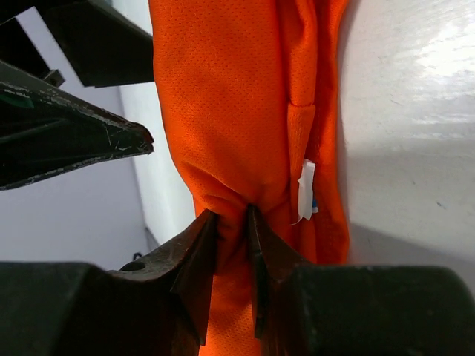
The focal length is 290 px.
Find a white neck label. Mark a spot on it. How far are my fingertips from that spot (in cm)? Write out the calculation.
Where the fingertips would meet: pixel (233, 212), depth ≈ 14.9 cm
White neck label: pixel (306, 190), depth ≈ 12.6 cm
Forward = object depth - fingertip depth = 12.6 - 14.9 = -2.3 cm
Right of the fingertips ≈ 3.2 cm
Down from the fingertips ≈ -1.2 cm
Total distance = √(forward² + right² + down²) = √((-2.3)² + 3.2² + (-1.2)²) = 4.1 cm
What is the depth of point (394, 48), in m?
0.089
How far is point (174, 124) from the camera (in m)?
0.124
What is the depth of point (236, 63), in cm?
11.1
